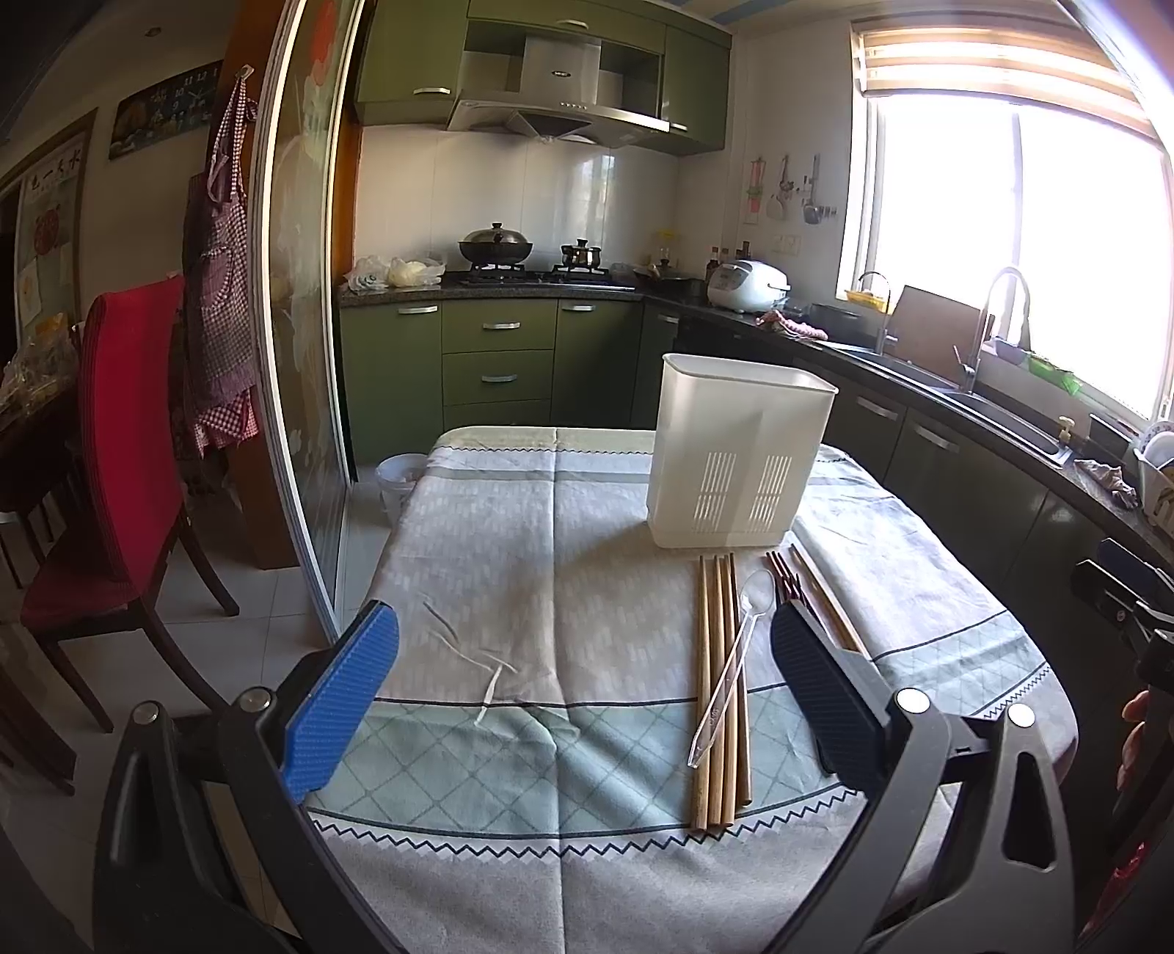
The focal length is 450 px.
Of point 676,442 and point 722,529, point 676,442 is higher.
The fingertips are 143 millimeters off the work surface.
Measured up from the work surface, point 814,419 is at 133 millimeters.
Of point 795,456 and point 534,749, point 795,456 is higher.
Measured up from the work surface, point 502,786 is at 0 millimeters.
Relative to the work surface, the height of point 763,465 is 87 millimeters.
